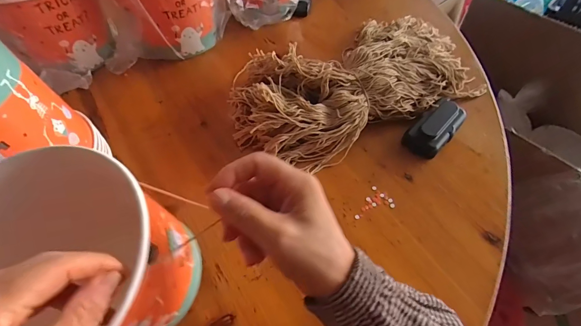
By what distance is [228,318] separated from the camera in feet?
1.065

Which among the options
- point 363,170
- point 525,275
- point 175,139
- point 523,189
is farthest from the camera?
point 525,275

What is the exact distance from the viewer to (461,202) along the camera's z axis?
15.58 inches

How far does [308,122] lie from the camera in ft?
1.366

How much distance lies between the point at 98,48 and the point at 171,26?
0.130 m

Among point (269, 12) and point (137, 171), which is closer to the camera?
point (137, 171)

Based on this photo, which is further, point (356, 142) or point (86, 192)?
point (356, 142)

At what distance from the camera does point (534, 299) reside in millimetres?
628

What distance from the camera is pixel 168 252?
25.2 cm

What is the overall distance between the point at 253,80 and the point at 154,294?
0.311 metres

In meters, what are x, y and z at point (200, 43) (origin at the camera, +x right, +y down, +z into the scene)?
(-0.151, -0.201, 0.549)

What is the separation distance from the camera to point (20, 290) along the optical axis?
161 mm

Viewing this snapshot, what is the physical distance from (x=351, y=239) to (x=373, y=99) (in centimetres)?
19.7

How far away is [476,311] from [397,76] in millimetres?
307

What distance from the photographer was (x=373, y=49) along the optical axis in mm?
470

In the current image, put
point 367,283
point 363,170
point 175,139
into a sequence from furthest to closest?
point 175,139
point 363,170
point 367,283

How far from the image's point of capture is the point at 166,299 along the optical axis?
0.836ft

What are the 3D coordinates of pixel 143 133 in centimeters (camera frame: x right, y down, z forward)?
(-20.9, -4.2, 47.0)

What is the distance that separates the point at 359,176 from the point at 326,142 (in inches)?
2.41

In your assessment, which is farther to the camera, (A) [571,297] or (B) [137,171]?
(A) [571,297]

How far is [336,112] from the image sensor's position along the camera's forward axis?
42.4 centimetres

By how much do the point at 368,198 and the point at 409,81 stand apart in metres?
0.189

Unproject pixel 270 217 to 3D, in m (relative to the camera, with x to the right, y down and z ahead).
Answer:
(-0.013, 0.036, 0.212)
